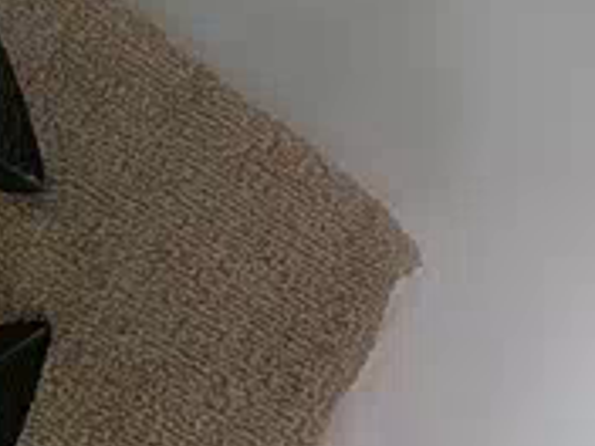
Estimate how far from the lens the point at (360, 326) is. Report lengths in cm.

It's about 23 centimetres away.

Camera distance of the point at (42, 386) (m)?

0.20 metres.

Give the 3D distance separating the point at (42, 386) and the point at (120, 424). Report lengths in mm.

Close to 24 millimetres.

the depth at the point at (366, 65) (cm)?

Roughly 25 centimetres.

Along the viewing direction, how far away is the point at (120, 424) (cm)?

Roughly 21 centimetres.

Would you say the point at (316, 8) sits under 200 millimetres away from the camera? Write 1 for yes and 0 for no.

0

